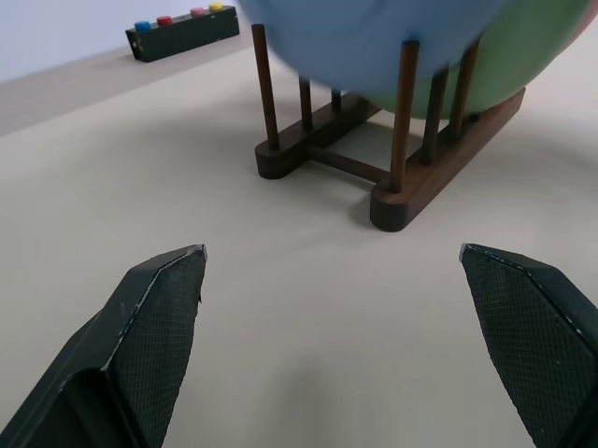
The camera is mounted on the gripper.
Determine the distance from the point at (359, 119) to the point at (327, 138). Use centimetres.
4.5
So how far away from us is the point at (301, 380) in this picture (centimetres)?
14.1
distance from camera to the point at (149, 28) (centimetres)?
50.7
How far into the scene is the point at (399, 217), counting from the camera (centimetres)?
20.5
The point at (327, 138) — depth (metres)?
0.290
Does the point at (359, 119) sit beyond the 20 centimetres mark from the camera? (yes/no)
yes
